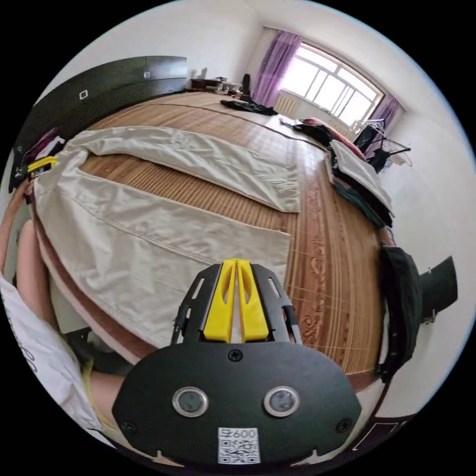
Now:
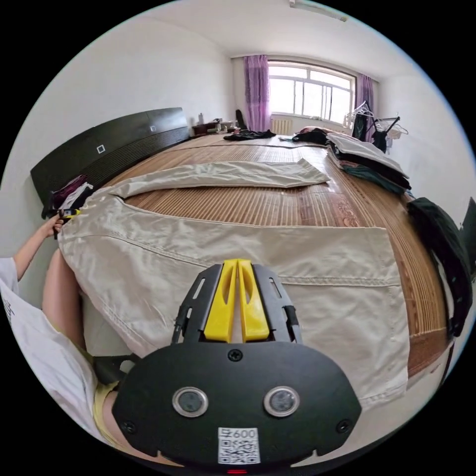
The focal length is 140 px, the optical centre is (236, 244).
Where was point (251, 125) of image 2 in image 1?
[255, 93]
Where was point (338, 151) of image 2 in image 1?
[337, 166]
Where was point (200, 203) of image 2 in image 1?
[169, 195]
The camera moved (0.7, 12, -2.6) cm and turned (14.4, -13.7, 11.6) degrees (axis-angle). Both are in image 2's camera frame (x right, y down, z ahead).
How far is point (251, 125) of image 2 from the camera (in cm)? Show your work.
Same point in image 1: (255, 93)
Lens distortion: too large to triangulate
Depth by eye ≈ 364.8 cm
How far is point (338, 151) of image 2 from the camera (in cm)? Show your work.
Same point in image 1: (337, 166)
Lens distortion: too large to triangulate
Depth by eye ≈ 50.2 cm
